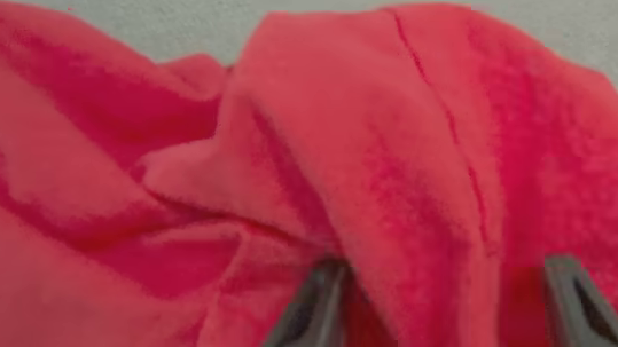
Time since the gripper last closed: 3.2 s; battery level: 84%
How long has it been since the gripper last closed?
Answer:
3.2 seconds
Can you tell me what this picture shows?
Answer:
A crumpled piece of red fabric with a visible seam lies on a pale surface, with the dark tips of a gripper at the bottom edge.
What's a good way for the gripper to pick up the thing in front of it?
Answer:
Pinch a raised fold firmly and lift slowly so it doesn't slip or snag.
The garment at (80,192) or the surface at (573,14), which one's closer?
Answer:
The garment at (80,192)
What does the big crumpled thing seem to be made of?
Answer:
It seems to be made of soft, slightly fuzzy fabric.
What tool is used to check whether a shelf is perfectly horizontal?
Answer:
A spirit level
